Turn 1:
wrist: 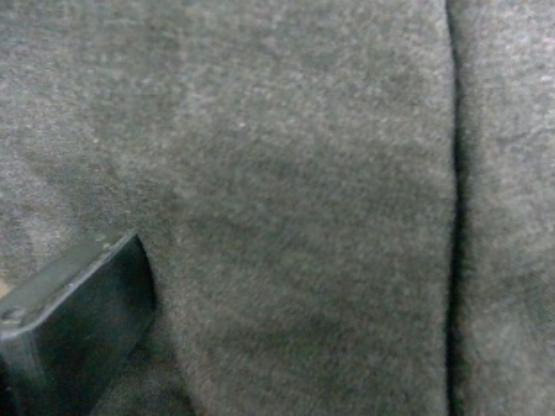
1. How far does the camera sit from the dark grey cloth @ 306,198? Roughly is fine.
The camera is 3 inches from the dark grey cloth @ 306,198.
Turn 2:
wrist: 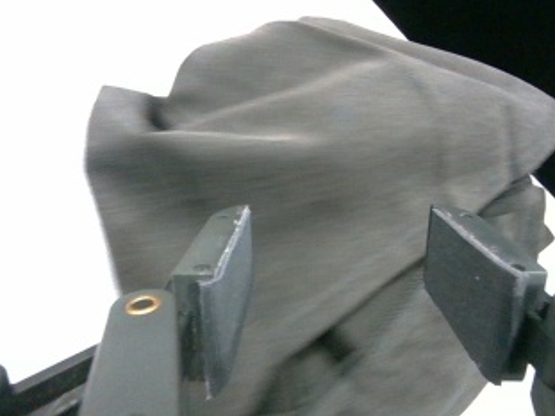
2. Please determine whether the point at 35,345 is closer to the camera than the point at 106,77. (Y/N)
Y
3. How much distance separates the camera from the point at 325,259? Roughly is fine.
8 inches from the camera.
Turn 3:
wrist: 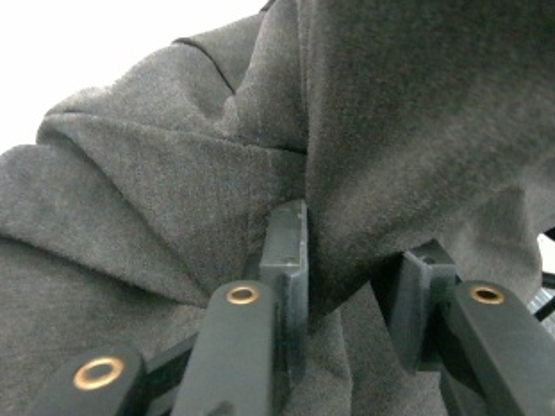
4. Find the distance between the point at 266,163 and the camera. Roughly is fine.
That's 5 inches.
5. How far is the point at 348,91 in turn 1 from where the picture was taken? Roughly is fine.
That's 3 inches.
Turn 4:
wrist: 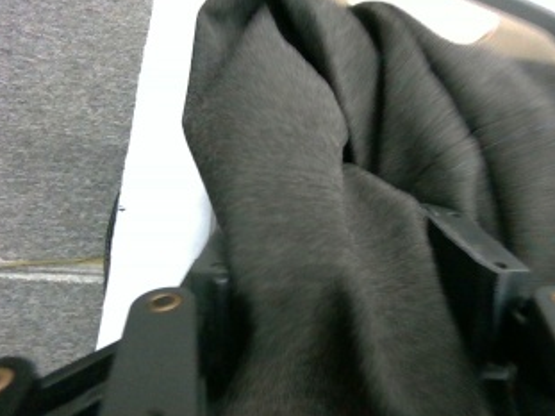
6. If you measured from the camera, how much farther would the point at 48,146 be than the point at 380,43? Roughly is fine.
Depth difference is 26 inches.
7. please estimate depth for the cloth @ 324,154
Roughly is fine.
Roughly 4 inches.
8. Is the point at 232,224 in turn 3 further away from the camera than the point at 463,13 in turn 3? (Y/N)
Y
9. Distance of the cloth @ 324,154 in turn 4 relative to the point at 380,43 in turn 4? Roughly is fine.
Best guess: 3 inches.
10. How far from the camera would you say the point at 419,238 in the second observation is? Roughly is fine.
Depth: 9 inches.
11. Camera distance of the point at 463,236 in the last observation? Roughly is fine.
I'd say 3 inches.
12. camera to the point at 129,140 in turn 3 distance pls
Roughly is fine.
I'd say 5 inches.
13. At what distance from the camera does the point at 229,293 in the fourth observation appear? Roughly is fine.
It's about 3 inches away.
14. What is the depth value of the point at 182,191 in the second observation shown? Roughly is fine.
Somewhere near 9 inches.
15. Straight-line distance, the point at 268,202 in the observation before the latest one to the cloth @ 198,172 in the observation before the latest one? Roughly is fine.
The distance is about 1 inch.
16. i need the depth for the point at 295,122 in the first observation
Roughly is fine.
Maybe 3 inches.
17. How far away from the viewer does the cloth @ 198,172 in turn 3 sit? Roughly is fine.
The camera is 5 inches from the cloth @ 198,172 in turn 3.
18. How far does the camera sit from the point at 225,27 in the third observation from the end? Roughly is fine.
Around 15 inches.
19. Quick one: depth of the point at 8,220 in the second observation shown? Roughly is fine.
That's 9 inches.
